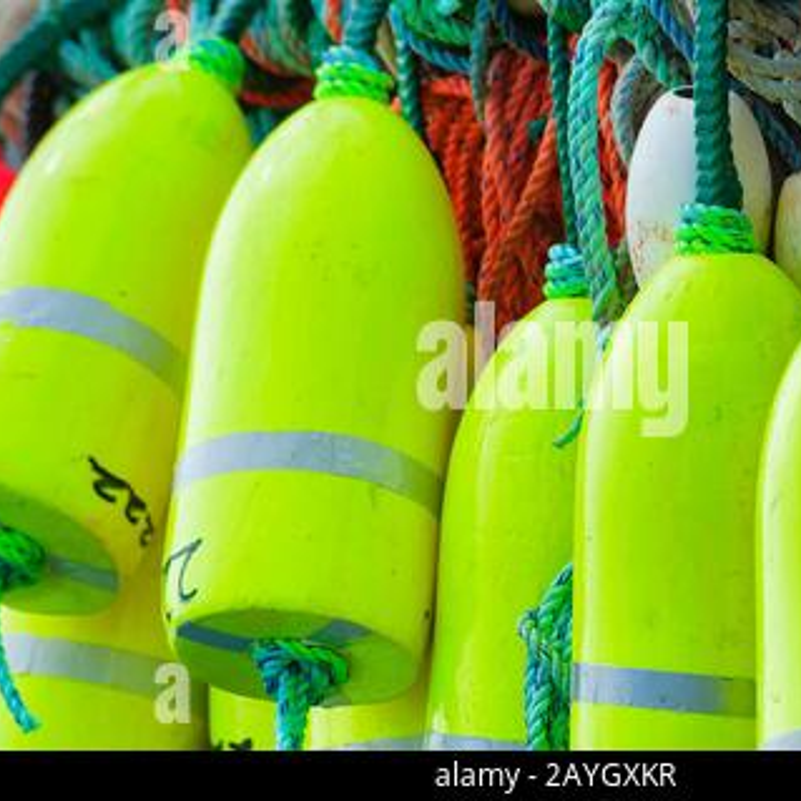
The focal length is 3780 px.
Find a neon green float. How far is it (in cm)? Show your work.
Location: (317, 410)
Edges: (307, 701), (352, 64)
Apparent size = sqrt((352 - 307)**2 + (701 - 64)**2) = 639 px
True size ~ 32.1 cm
Depth = focal length * true size / apparent size = 3780 * 32.1 / 639 = 189.9 cm
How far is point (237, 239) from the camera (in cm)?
194.2
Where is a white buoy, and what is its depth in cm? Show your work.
Location: (679, 177)
Edges: (628, 244), (747, 104)
Apparent size = sqrt((747 - 628)**2 + (244 - 104)**2) = 184 px
True size ~ 9.2 cm
Depth = focal length * true size / apparent size = 3780 * 9.2 / 184 = 189.0 cm
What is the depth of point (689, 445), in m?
1.750
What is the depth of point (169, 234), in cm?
204.1
